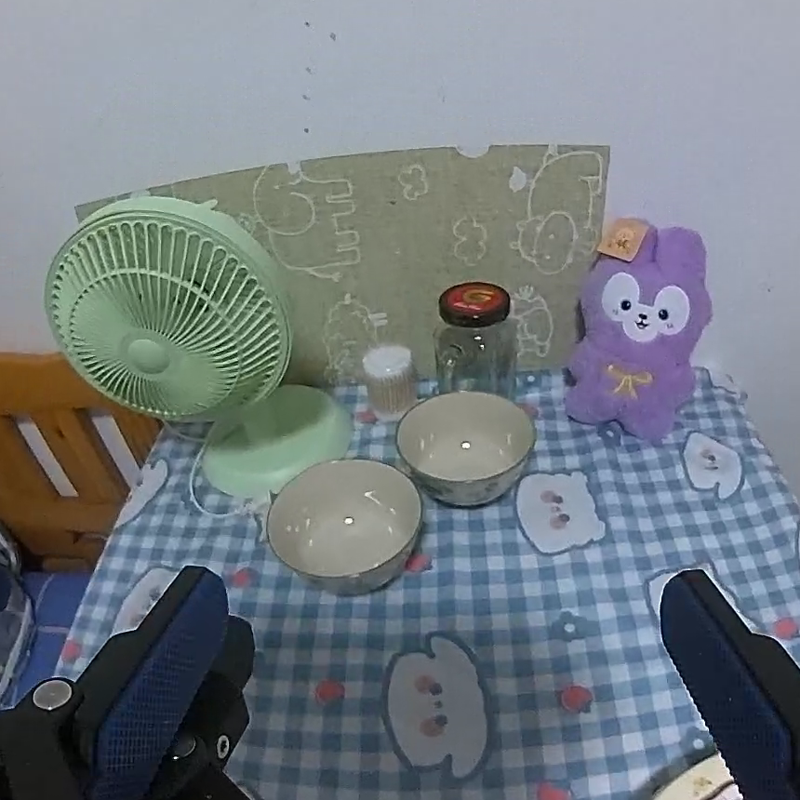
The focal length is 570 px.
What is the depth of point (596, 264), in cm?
57.7
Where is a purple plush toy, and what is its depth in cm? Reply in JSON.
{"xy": [645, 310], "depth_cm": 54.2}
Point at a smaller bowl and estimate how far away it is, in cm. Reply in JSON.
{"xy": [464, 444], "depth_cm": 55.9}
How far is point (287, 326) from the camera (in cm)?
42.8
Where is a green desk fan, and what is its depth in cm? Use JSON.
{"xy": [165, 300], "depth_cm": 36.8}
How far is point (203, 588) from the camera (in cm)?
9.9
